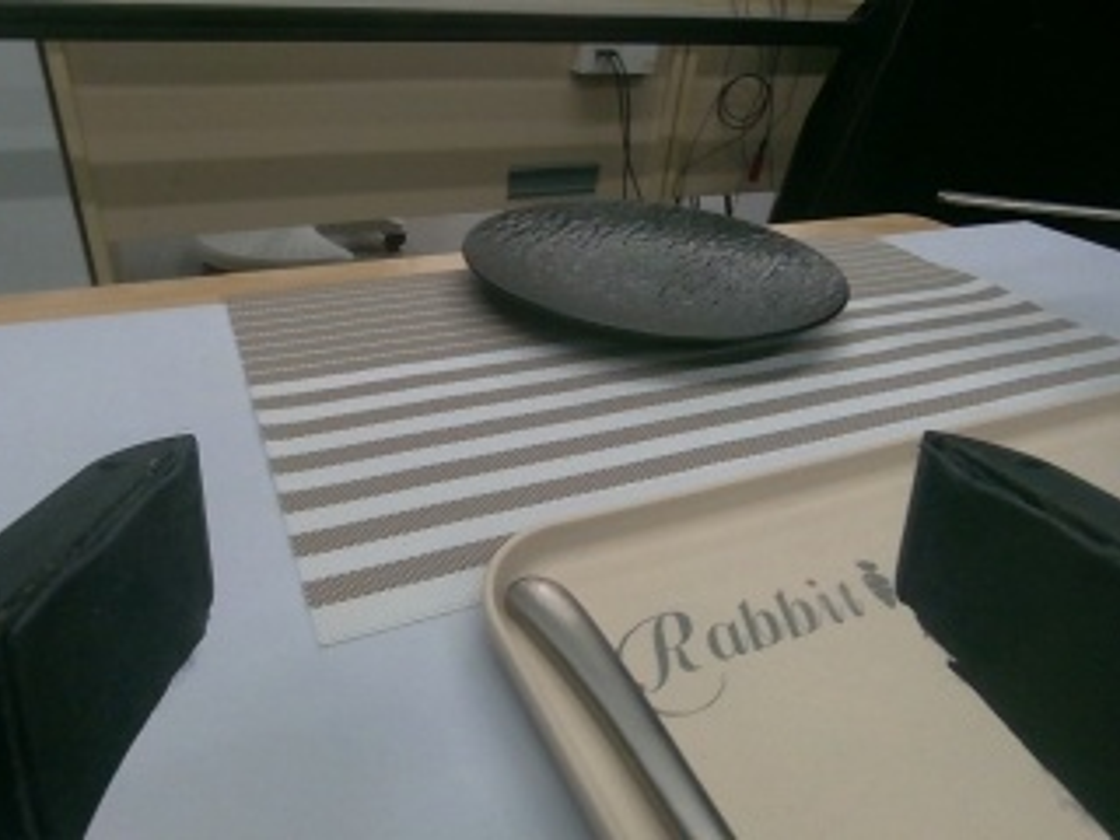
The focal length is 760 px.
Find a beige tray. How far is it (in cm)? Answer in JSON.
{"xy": [838, 736], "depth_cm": 18.6}
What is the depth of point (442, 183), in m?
1.481
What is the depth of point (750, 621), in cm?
21.8
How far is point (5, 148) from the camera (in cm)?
114.9
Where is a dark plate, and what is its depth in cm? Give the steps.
Pixel: (652, 271)
Opposite edges: (463, 249), (849, 292)
Apparent size = √((849 − 463)² + (292 − 249)²) = 388 px
True size ≈ 20.2 cm
Distance = focal length × true size / apparent size = 760 × 20.2 / 388 = 39.6 cm
